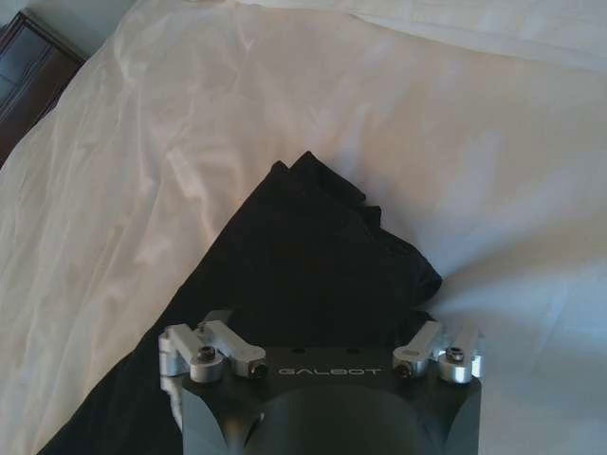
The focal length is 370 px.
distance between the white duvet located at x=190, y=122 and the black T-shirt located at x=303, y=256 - 317 mm
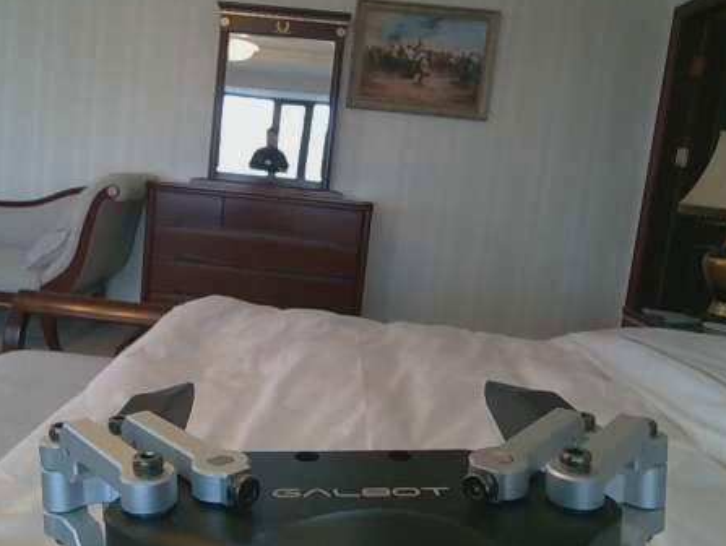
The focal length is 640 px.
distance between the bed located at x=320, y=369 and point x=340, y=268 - 2052 mm
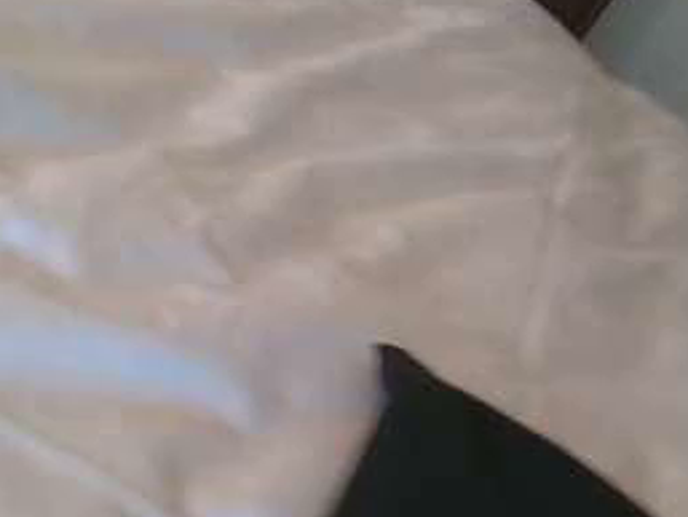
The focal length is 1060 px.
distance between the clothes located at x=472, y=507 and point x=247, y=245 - 149 mm
